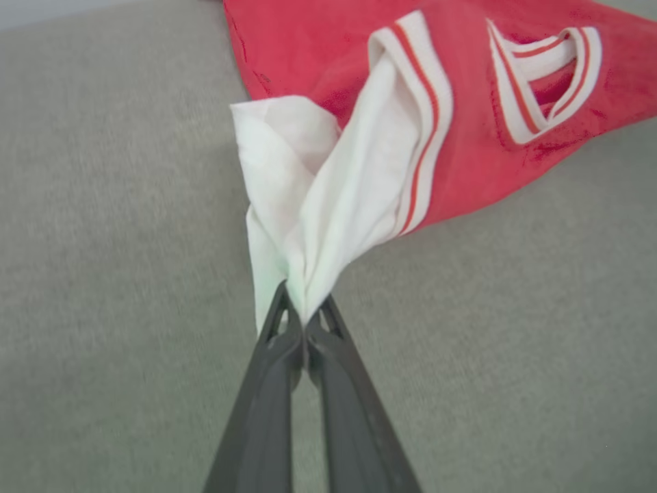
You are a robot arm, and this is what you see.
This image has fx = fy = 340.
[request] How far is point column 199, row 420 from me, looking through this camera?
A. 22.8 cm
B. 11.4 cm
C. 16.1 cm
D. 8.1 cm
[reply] C
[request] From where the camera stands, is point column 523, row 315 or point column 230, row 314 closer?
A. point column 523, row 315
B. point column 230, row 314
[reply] B
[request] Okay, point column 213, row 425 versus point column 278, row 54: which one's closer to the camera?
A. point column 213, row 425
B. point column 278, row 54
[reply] A
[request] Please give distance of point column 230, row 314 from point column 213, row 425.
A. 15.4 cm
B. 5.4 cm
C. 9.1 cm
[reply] B
